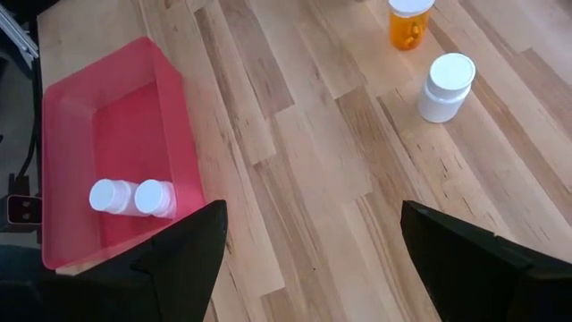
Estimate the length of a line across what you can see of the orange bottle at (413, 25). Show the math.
Real size ≈ 3.7 cm
Edges: (390, 25), (426, 25)
Size in pixels = 426 - 390 = 36 px
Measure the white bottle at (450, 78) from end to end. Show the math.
Real size ≈ 7.3 cm
Edges: (434, 122), (460, 53)
Size in pixels = √((460 - 434)² + (122 - 53)²) = 74 px
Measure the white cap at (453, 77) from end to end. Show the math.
Real size ≈ 3.5 cm
Edges: (431, 66), (469, 85)
Size in pixels = √((469 - 431)² + (85 - 66)²) = 42 px
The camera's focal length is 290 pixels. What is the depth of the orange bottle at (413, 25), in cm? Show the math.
Depth = focal length · real size / size in pixels = 290 · 3.7 / 36 = 29.8 cm
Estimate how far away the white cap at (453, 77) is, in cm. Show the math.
Depth = focal length · real size / size in pixels = 290 · 3.5 / 42 = 24.2 cm
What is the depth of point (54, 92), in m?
0.405
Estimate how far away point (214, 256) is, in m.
0.090
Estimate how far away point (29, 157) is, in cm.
46.3
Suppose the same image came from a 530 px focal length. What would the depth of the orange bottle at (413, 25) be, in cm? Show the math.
Depth = focal length · real size / size in pixels = 530 · 3.7 / 36 = 54.5 cm
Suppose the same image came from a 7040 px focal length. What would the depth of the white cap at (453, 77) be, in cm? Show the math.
Depth = focal length · real size / size in pixels = 7040 · 3.5 / 42 = 586.7 cm
